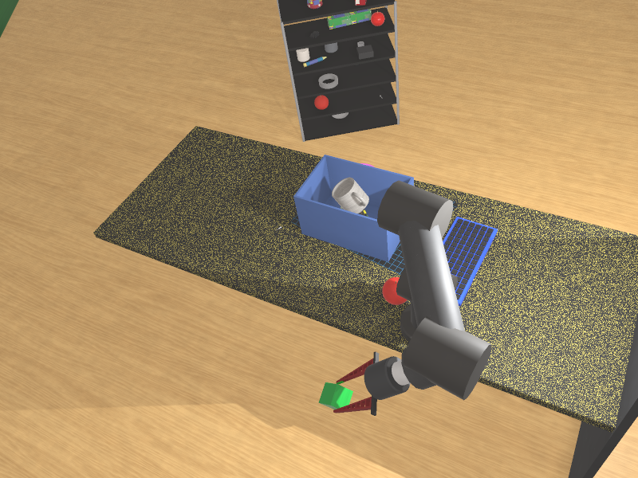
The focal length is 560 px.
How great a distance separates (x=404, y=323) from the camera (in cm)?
149.0

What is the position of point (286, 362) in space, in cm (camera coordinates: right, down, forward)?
(-12.7, 48.4, 220.2)

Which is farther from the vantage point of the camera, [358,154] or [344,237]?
[358,154]

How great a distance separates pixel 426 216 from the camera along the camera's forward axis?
1049 mm

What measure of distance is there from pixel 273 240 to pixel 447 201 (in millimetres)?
829

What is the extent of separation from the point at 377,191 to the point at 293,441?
3.087 ft

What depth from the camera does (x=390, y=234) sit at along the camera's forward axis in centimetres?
161.0

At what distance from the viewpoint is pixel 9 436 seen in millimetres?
2145

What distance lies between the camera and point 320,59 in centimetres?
279.3

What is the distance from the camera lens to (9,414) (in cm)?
220.6

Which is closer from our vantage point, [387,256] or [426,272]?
[426,272]

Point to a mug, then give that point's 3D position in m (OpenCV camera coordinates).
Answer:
(351, 198), at (0.095, -0.118, 1.639)

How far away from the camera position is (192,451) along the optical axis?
2014 mm

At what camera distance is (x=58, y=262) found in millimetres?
2714

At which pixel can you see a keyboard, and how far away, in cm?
(466, 252), 164.2 cm

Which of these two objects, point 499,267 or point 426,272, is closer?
point 426,272

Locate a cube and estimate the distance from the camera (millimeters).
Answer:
[335,396], 1120 millimeters

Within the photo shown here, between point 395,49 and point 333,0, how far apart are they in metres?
0.375

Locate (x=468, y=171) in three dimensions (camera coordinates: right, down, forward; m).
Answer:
(0.738, -0.332, 2.763)

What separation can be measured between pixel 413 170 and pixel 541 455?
4.773 feet
